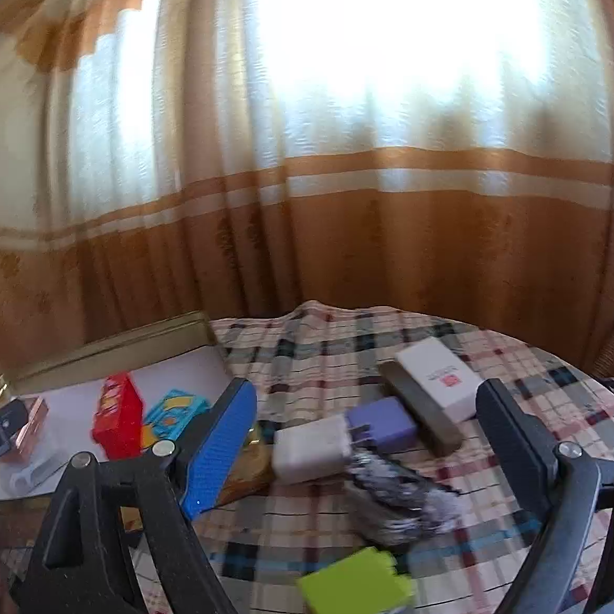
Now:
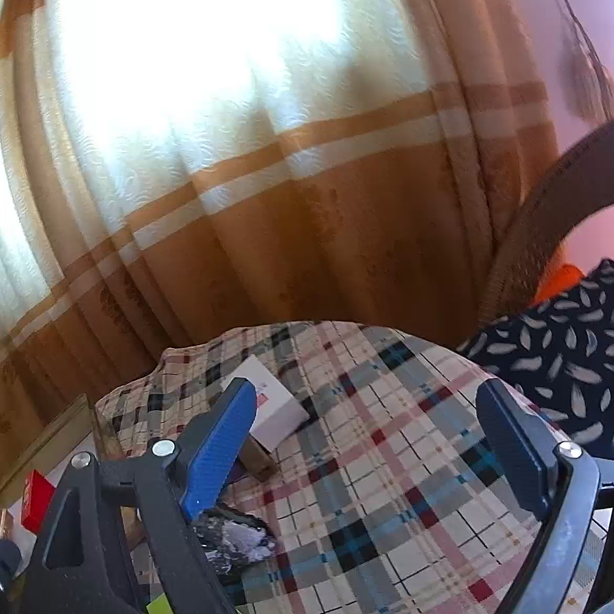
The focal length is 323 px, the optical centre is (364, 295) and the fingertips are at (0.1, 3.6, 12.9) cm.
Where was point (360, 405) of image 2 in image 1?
[536, 408]
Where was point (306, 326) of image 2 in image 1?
[471, 328]
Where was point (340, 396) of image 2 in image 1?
[517, 397]
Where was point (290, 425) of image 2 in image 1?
[467, 412]
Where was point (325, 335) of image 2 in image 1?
[493, 342]
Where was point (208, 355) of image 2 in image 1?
[355, 322]
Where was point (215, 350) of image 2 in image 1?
[364, 319]
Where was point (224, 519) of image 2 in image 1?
[426, 485]
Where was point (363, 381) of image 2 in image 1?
[537, 390]
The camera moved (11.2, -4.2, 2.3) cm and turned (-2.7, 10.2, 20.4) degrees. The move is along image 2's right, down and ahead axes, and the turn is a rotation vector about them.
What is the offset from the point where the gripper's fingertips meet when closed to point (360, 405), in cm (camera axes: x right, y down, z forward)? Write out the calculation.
In image 1: (536, 408)
Lens distortion: too large to triangulate
Depth ≈ 20.5 cm
Right of the camera ≈ -0.3 cm
Down from the camera ≈ 7.3 cm
Offset = (right, down, depth) − fingertips = (-0.3, 7.3, 20.5) − (0.1, 3.6, 12.9) = (-0.4, 3.7, 7.6) cm
If I closed now, would that point be between the fingertips? no
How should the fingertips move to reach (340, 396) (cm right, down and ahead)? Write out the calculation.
In image 1: (517, 397)
Lens distortion: too large to triangulate
Depth ≈ 21.8 cm
Right of the camera ≈ -1.7 cm
Down from the camera ≈ 7.1 cm
Offset = (right, down, depth) − fingertips = (-1.7, 7.1, 21.8) − (0.1, 3.6, 12.9) = (-1.8, 3.5, 8.9) cm
If I closed now, would that point be between the fingertips? no
